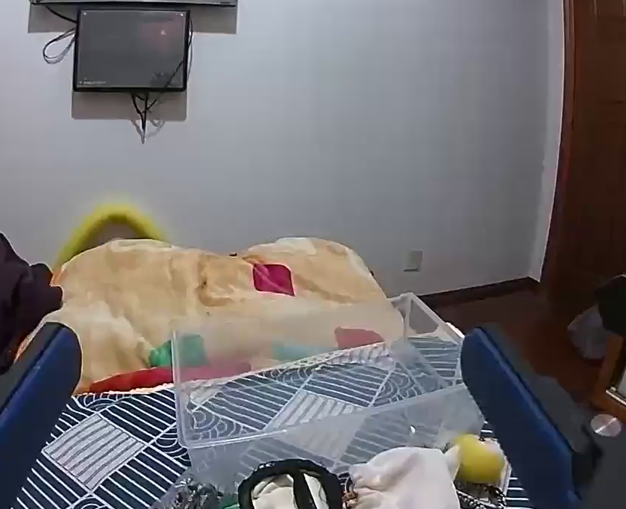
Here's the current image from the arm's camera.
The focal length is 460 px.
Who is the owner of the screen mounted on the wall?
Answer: The photograph does not reveal who owns the screen.
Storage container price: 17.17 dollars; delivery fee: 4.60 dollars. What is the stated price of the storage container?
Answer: 17.17 dollars
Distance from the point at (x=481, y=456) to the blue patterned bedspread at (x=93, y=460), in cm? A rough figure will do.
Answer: 32
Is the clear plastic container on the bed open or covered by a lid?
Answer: Open, without a lid
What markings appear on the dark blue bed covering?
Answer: White lines, stripes and curved arcs
